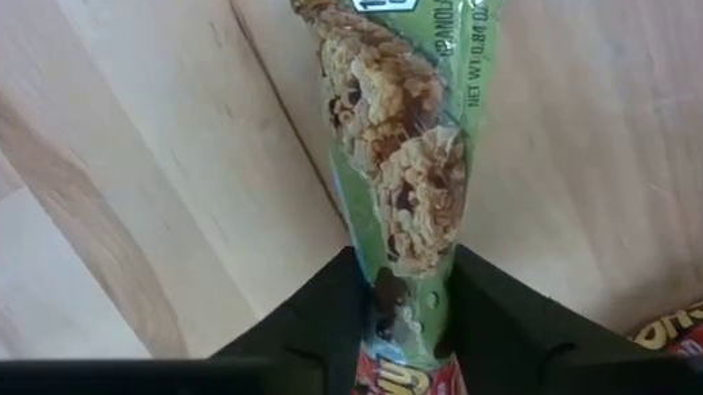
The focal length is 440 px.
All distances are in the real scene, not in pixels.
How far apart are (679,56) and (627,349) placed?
0.182 feet

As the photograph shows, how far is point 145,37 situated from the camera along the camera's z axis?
10.2 cm

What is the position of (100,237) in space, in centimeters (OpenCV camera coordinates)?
(-7.2, 1.1, 12.9)

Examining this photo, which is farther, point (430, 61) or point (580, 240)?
point (580, 240)

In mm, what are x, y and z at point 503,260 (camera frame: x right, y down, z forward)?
(36, 15, 102)

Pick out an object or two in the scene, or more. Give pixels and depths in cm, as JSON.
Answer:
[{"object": "green-wrapped granola bar", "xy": [393, 156], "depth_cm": 7.3}]

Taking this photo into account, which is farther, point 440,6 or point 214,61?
point 214,61

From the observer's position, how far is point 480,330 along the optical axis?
81 mm

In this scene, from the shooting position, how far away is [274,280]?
0.120 m

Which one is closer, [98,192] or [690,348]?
[690,348]

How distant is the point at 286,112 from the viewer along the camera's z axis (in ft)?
0.332

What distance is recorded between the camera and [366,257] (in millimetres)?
83

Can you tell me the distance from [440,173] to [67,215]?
0.368 feet

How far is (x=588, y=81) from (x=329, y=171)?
0.058m

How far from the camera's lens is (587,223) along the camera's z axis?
9.4cm

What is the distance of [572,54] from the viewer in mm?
82

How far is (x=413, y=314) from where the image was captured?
83mm

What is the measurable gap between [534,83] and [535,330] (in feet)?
0.159
